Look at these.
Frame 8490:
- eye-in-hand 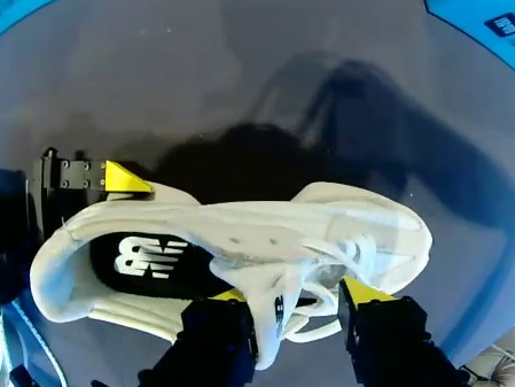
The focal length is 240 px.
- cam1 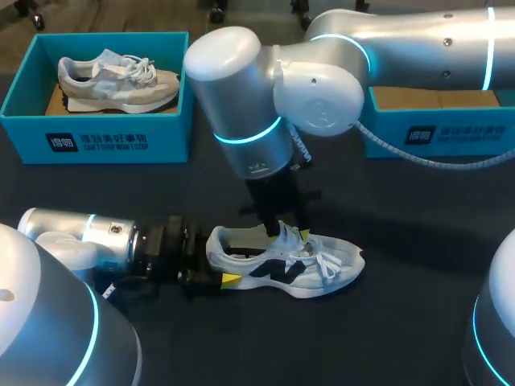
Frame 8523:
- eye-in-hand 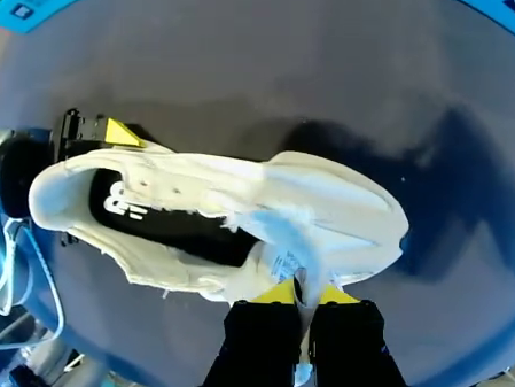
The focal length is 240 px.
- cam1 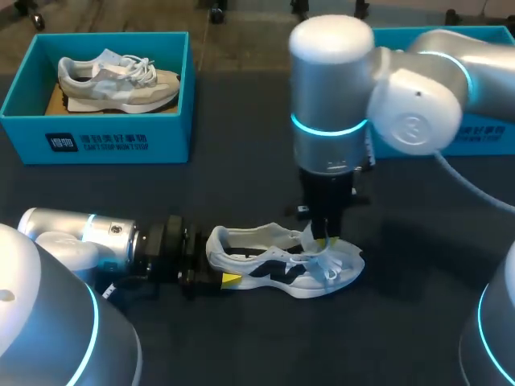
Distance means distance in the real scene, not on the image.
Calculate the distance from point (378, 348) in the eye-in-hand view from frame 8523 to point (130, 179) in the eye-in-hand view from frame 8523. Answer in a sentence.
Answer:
My estimate is 186 mm.
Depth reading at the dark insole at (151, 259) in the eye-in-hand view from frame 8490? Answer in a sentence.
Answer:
It's about 160 mm away.
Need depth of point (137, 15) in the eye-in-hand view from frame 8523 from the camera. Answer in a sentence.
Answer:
Point (137, 15) in the eye-in-hand view from frame 8523 sits about 204 mm away.
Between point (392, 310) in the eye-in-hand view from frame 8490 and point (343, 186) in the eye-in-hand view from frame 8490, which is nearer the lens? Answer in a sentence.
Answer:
It looks like point (392, 310) in the eye-in-hand view from frame 8490 is nearer.
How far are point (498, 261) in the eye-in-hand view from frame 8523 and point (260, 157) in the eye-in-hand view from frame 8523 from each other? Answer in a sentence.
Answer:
That's roughly 327 mm.
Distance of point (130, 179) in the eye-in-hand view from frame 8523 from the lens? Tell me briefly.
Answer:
169 mm from the camera.
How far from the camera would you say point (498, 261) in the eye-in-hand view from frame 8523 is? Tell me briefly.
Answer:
Estimated at 185 mm.
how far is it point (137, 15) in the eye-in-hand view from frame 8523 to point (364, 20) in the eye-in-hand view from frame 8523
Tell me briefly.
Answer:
Close to 257 mm.
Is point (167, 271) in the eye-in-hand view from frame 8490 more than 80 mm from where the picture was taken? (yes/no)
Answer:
Yes.
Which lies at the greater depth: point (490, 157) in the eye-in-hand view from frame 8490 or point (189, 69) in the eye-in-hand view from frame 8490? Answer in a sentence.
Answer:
Point (490, 157) in the eye-in-hand view from frame 8490 is more distant.
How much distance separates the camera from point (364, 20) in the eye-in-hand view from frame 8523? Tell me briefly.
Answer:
Approximately 174 mm.
